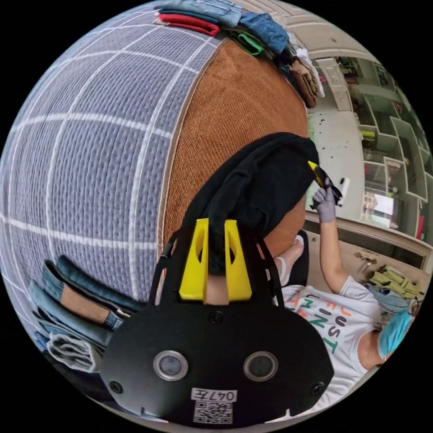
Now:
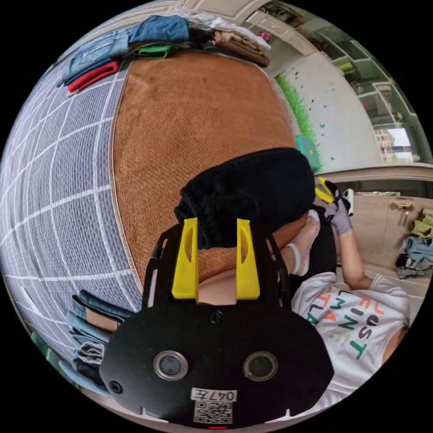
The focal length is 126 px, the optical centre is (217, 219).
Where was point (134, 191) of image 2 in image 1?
[195, 156]
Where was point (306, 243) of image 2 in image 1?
[291, 260]
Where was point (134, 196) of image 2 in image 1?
[193, 162]
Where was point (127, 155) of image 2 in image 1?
[201, 118]
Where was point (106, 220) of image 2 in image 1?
[148, 171]
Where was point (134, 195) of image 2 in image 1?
[194, 161]
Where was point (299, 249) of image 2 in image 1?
[286, 262]
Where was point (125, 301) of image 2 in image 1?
[127, 283]
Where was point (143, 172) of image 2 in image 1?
[211, 145]
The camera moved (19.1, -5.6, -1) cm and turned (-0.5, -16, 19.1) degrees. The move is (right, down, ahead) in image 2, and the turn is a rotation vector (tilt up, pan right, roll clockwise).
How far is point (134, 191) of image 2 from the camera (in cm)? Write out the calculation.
In image 1: (195, 156)
Lens distortion: too large to triangulate
Depth ≈ 27.3 cm
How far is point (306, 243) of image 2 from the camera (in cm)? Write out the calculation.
In image 1: (291, 260)
Lens distortion: too large to triangulate
Depth ≈ 43.5 cm
